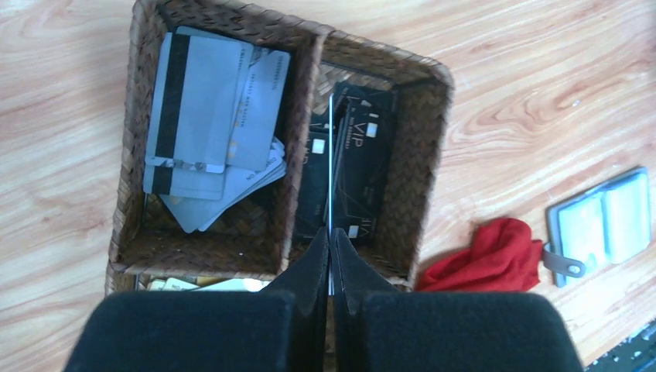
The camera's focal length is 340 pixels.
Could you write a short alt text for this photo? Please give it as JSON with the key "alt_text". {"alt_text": "Overhead view past a dark gripper of a woven basket with compartments holding silver and black cards on a wooden surface, next to a red cloth."}
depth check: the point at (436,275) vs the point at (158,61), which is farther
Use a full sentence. Of the point at (436,275) and the point at (158,61), the more distant from the viewpoint is the point at (436,275).
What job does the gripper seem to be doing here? Sorting cards into basket compartments
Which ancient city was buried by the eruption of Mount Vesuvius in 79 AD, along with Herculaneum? Pompeii
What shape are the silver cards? They are rectangular with rounded corners.
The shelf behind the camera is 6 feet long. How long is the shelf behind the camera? 6 feet
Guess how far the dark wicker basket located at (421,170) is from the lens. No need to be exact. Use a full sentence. From the lens, the dark wicker basket located at (421,170) is about 0.24 meters away.
